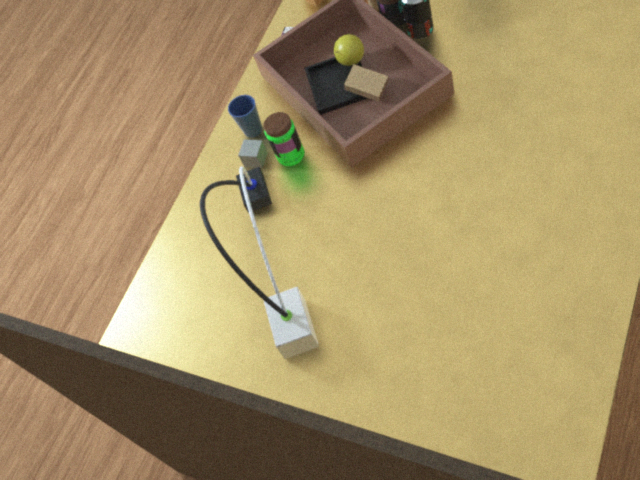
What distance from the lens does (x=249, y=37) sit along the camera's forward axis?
2.965 meters

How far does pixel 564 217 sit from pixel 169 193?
1.493m

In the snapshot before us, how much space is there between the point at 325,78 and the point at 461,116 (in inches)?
14.25

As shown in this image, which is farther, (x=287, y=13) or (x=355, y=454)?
(x=287, y=13)

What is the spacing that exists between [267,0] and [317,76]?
1269 millimetres

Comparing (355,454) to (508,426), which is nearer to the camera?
(355,454)

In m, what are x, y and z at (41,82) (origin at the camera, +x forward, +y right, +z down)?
(3.119, -1.121, -0.634)

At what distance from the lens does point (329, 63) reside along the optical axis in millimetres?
1924

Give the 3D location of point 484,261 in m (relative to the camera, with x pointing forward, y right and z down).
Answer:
(1.556, 0.330, 0.043)

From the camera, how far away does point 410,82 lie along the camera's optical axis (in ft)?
6.038

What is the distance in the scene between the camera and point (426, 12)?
6.042 ft

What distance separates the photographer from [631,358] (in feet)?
6.567

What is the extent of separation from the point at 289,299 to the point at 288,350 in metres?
0.101

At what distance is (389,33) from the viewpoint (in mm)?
1872

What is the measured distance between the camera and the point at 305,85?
1916 millimetres

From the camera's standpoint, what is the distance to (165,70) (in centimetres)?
298.2
